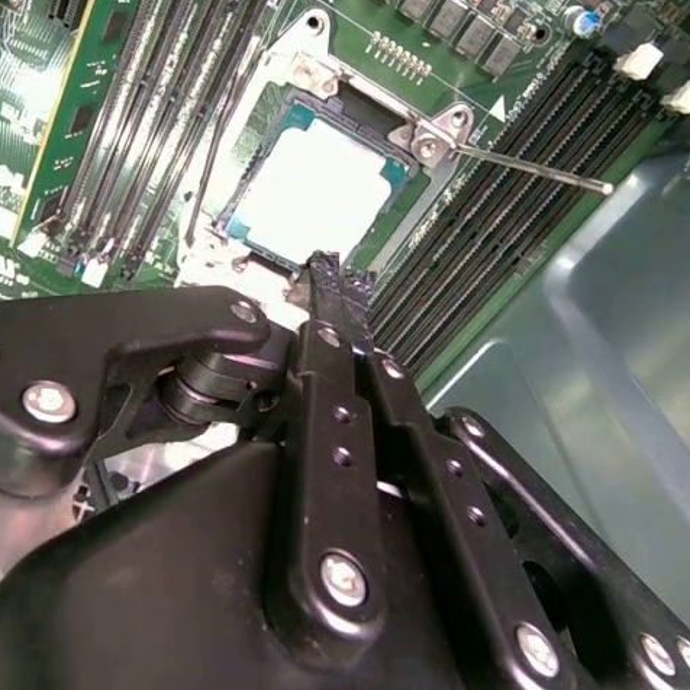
Edge to edge, the cpu spans 42 mm.
